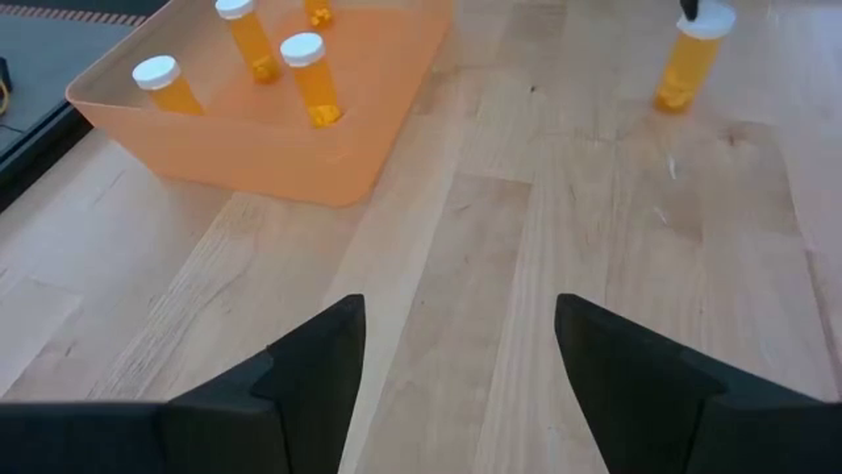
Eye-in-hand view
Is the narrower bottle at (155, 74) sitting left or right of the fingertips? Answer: Left, judging by the image.
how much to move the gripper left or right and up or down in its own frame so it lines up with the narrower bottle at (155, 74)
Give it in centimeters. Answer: Go 17.4 cm to the left and 6.3 cm up.
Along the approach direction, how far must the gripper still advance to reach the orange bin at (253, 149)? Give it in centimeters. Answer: Around 13.4 cm forward.
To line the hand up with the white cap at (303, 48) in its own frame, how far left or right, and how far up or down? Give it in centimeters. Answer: Aligning the claw with the white cap at (303, 48) in the gripper frame takes 8.4 cm to the left and 7.7 cm up.
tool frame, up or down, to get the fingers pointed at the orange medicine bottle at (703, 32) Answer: The gripper should go up.
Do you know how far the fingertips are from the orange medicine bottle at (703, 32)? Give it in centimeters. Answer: I'd put it at 23.5 cm.
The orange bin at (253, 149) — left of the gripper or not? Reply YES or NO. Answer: YES
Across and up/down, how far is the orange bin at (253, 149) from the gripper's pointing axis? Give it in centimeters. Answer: The in-plane displacement from the gripper axis to the orange bin at (253, 149) amounts to 10.3 cm to the left and 2.4 cm up.
